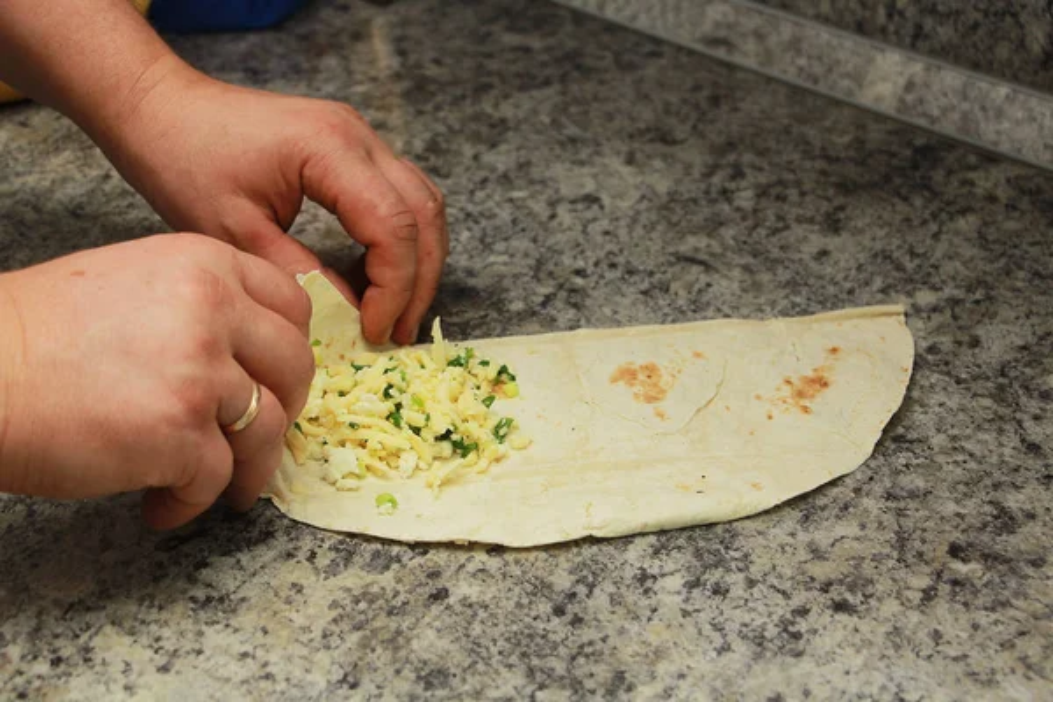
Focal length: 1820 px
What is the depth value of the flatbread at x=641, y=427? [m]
The depth is 0.832m.
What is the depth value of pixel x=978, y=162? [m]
The depth is 1.051m.
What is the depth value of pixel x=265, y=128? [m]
The depth is 0.851m.
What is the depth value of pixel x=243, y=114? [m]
The depth is 0.855m.
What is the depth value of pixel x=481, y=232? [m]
The depth is 0.994m.
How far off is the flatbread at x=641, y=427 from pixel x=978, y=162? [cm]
Around 33.6cm, point to point.
